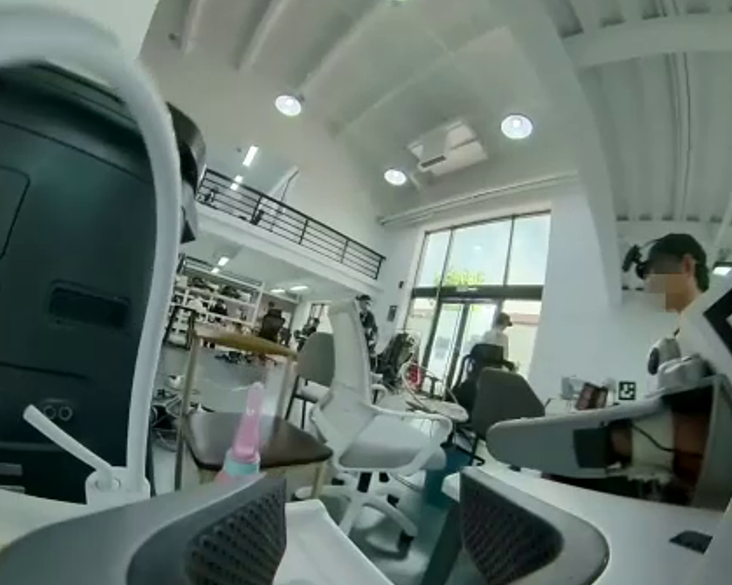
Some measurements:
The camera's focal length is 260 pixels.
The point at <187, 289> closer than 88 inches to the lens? No.
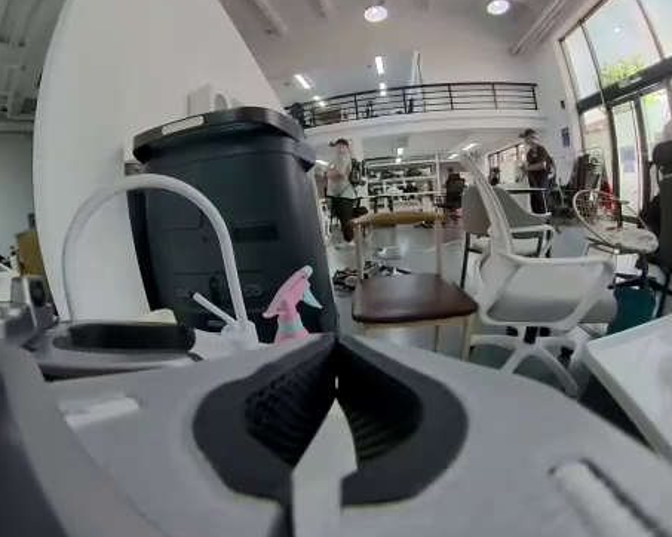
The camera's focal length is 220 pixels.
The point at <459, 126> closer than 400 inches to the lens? Yes.
